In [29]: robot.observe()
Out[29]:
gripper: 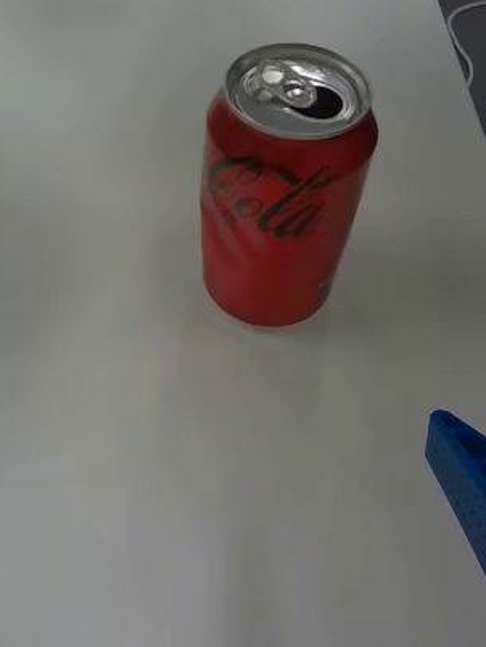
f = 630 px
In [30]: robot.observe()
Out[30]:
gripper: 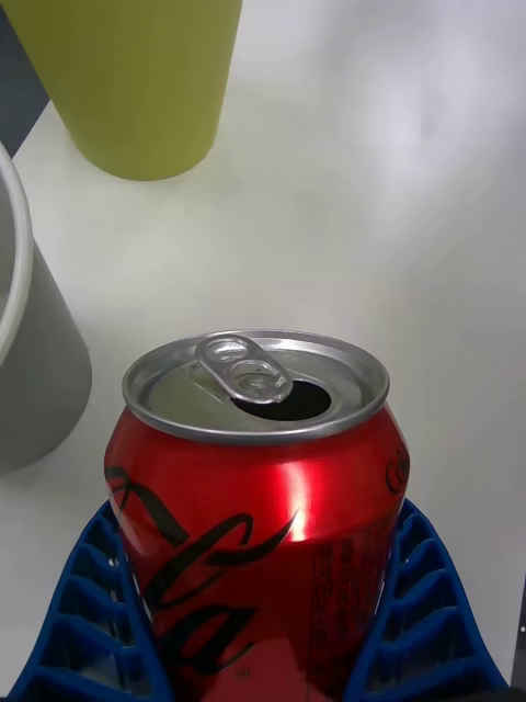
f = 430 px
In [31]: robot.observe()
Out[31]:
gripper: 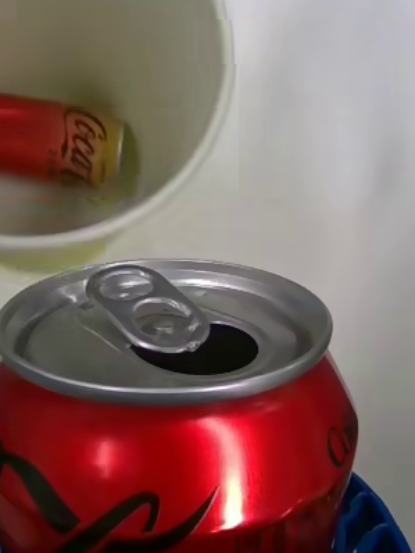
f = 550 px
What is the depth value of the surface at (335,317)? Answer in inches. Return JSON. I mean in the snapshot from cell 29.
{"estimate_in": 12.7}
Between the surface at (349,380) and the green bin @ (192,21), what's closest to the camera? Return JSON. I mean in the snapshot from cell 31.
{"estimate": "green bin @ (192,21)"}
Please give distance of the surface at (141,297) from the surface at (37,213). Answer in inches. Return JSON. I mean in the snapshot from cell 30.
{"estimate_in": 5.2}
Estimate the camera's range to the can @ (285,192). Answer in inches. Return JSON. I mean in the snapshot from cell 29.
{"estimate_in": 9.0}
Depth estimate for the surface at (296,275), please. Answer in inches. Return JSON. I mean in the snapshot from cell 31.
{"estimate_in": 21.0}
